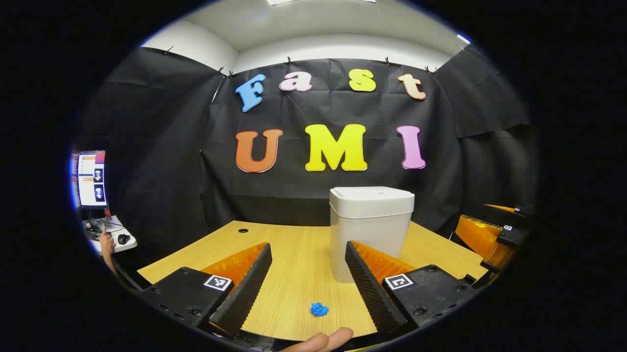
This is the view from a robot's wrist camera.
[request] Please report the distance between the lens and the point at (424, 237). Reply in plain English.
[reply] From the viewpoint of this photo, the point at (424, 237) is 52.5cm away.
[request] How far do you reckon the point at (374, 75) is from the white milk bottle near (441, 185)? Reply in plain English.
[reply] I don't see any white milk bottle in this image.
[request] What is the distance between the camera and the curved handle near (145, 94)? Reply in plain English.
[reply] There isn't a curved handle in this view.
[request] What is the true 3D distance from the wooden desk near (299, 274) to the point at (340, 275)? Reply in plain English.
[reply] The straight-line distance between the wooden desk near (299, 274) and the point at (340, 275) is 12.6cm.
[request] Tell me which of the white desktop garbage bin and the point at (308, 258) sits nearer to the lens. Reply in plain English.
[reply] Of the white desktop garbage bin and the point at (308, 258), nearest the camera position is the white desktop garbage bin.
